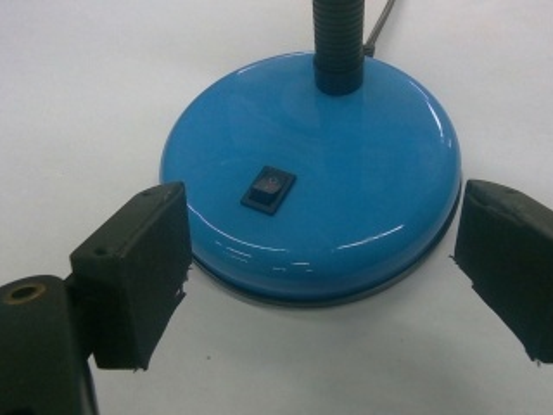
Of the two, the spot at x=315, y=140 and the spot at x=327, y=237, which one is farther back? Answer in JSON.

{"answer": "spot at x=315, y=140"}

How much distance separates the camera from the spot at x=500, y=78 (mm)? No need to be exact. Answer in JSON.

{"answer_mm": 210}

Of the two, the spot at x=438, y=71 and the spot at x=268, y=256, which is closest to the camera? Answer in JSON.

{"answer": "spot at x=268, y=256"}

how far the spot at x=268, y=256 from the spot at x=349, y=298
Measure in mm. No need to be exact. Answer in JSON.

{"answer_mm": 37}

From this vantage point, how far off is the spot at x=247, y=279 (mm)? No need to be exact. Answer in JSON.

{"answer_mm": 146}

